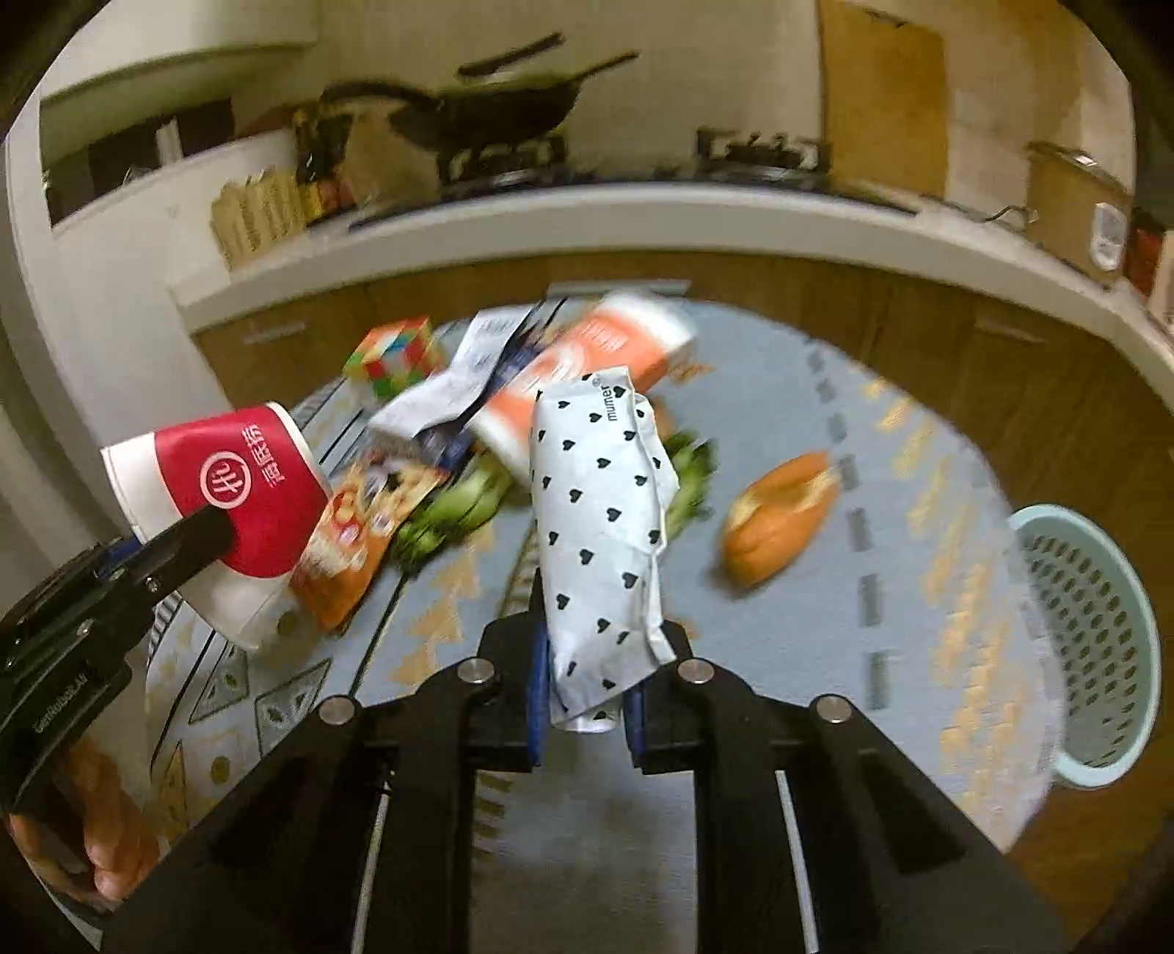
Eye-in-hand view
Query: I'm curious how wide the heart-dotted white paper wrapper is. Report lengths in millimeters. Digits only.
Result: 28
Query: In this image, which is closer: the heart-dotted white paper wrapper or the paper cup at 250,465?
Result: heart-dotted white paper wrapper
